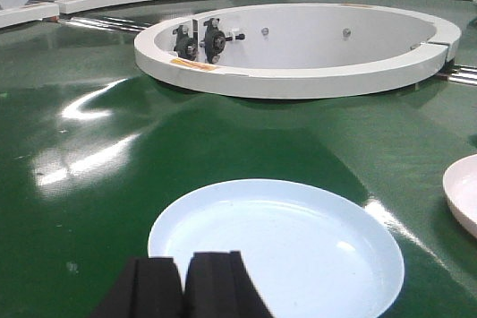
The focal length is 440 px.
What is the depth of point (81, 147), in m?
0.542
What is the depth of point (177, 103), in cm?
65.9
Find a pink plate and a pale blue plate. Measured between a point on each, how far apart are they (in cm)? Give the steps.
Pink plate: at (464, 193), depth: about 40.3 cm
Pale blue plate: at (280, 259), depth: about 34.5 cm
Difference across the image: about 18.5 cm
Depth difference = 40.3 - 34.5 = 5.8 cm
Straight-line distance = sqrt(difference across the image^2 + depth difference^2) = sqrt(18.5^2 + 5.8^2) = 19.4 cm
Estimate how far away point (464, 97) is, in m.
0.627
